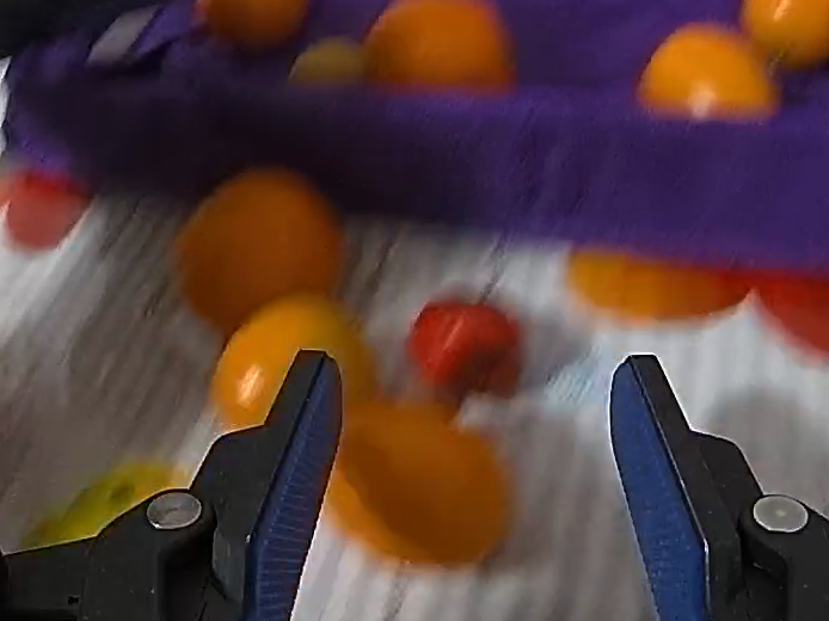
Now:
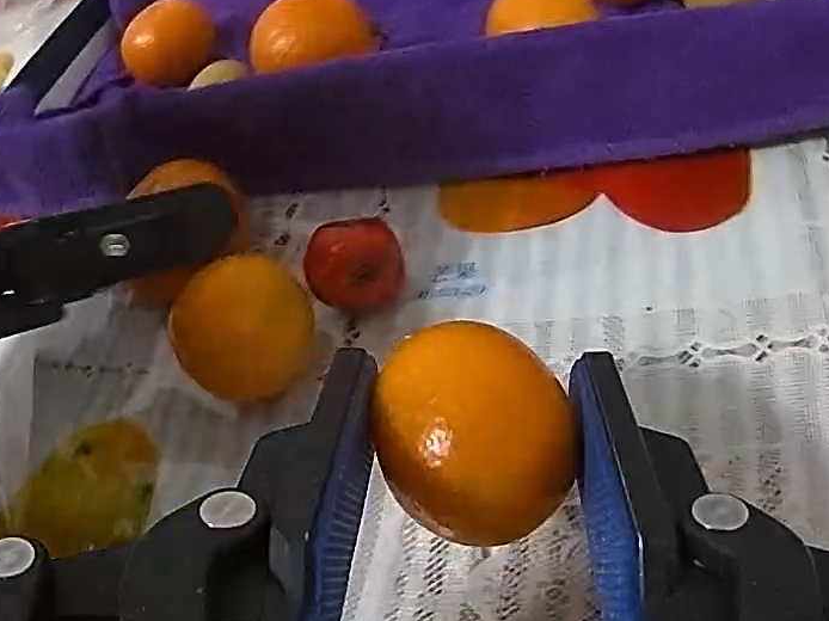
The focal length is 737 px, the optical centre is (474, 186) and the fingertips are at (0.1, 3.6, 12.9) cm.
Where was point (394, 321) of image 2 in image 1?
[505, 407]
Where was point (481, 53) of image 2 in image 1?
[640, 123]
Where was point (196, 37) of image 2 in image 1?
[289, 7]
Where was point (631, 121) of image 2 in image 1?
[791, 227]
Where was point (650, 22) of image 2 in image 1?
[827, 127]
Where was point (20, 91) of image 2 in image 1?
[74, 38]
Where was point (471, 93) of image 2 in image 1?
[618, 158]
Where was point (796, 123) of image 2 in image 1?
out of view
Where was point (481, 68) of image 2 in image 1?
[636, 137]
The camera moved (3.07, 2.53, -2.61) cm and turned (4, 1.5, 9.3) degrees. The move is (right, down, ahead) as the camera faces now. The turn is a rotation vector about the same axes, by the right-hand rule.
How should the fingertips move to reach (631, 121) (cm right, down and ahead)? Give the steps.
Same point in image 1: (791, 227)
Lens distortion: too large to triangulate
Depth by eye ~ 18.2 cm
Right of the camera = (x - centre x) * depth / focal length = (631 - 474) * 18.2 / 737 = 3.9 cm
Down from the camera = (y - centre y) * depth / focal length = (121 - 186) * 18.2 / 737 = -1.6 cm
From the fingertips = (right, down, depth) - fingertips = (3.9, -1.6, 18.2) - (0.1, 3.6, 12.9) = (3.8, -5.2, 5.3) cm
Between the fingers? no
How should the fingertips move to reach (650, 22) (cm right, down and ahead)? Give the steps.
Same point in image 1: (827, 127)
Lens distortion: too large to triangulate
Depth by eye ~ 17.0 cm
Right of the camera ~ 4.2 cm
Down from the camera ~ -3.9 cm
From the fingertips = (right, down, depth) - fingertips = (4.2, -3.9, 17.0) - (0.1, 3.6, 12.9) = (4.1, -7.5, 4.1) cm
Between the fingers? no
